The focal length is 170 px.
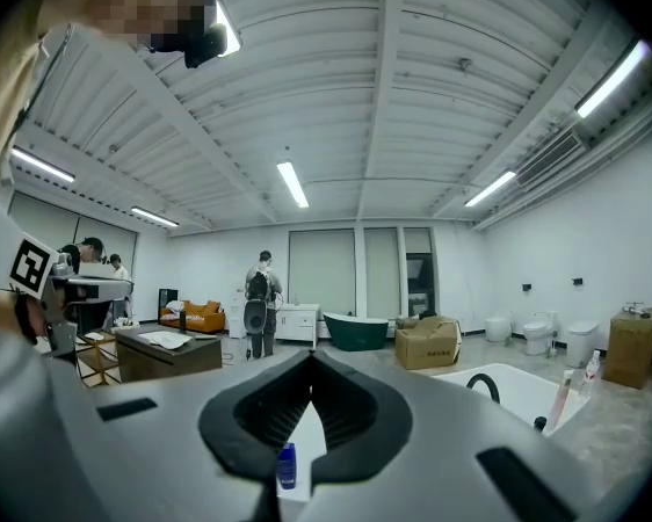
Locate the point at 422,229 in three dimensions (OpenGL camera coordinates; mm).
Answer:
(2294, 763, -3893)

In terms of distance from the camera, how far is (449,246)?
3.608 m

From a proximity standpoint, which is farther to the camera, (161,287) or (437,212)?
(161,287)

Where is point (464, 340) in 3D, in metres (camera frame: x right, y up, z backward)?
(2.902, -1.596, -2.952)

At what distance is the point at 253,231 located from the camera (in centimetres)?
414.0

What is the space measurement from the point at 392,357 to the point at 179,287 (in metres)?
5.665

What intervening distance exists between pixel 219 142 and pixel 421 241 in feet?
13.887

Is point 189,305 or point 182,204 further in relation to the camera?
point 189,305

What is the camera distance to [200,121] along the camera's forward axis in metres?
1.334

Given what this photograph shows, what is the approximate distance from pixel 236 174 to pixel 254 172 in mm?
286

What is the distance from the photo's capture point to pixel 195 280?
160.39 inches

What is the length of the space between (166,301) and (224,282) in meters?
1.890

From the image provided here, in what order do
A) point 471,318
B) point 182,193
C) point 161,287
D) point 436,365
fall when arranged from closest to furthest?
point 436,365
point 182,193
point 471,318
point 161,287

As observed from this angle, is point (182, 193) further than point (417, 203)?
No

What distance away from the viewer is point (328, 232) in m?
4.087

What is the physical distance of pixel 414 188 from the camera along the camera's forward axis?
9.415 ft

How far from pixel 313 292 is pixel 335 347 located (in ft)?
4.239

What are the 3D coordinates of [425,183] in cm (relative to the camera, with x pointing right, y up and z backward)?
(171.1, 132.5, -271.0)

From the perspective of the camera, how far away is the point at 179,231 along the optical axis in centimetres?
420.3

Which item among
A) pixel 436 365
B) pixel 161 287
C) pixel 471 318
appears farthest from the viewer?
pixel 161 287

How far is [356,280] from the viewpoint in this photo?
376.4cm

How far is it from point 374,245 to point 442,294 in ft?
6.121

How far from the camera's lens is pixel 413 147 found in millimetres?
1963
